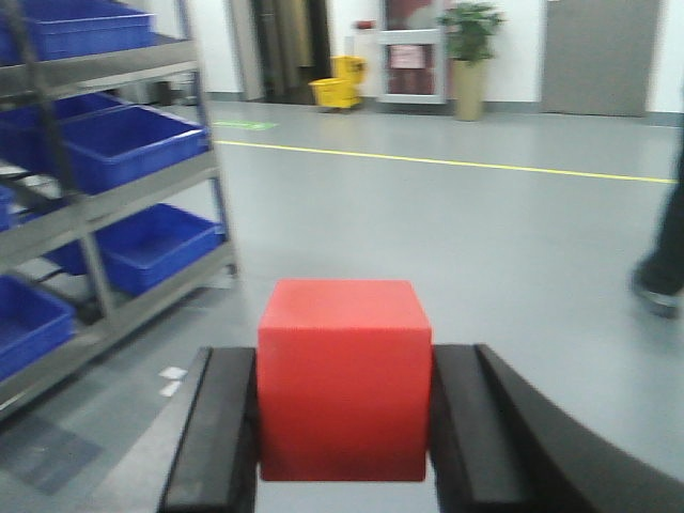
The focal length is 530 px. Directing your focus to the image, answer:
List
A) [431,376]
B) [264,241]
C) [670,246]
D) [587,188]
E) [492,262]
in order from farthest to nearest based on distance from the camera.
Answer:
[587,188], [264,241], [492,262], [670,246], [431,376]

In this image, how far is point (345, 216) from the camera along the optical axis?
2839 millimetres

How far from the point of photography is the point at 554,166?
129.65 inches

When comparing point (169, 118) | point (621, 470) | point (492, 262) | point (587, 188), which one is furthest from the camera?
point (587, 188)

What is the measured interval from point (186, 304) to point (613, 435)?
1544 mm

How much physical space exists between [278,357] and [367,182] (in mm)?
3230

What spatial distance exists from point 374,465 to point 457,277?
2127mm

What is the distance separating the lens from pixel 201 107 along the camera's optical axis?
6.355 ft

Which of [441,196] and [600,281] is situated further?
[441,196]

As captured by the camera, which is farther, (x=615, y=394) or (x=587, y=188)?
(x=587, y=188)

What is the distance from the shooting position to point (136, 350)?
1871mm

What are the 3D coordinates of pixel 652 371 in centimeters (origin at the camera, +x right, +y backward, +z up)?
(93.6, -160.5, -40.6)

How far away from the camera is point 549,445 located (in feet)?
0.25

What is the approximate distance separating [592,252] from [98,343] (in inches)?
77.15

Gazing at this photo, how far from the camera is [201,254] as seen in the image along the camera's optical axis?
205.0cm

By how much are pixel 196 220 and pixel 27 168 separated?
0.61 m

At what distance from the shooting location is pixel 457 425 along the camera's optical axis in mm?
88

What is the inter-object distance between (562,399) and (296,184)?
2206mm

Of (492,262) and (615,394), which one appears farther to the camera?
(492,262)

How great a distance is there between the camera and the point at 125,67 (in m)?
1.67

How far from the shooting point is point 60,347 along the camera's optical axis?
1591 mm

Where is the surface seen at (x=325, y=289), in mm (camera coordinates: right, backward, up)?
(-3, -111, -11)

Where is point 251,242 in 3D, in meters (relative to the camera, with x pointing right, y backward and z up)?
(-0.445, -2.620, -0.025)
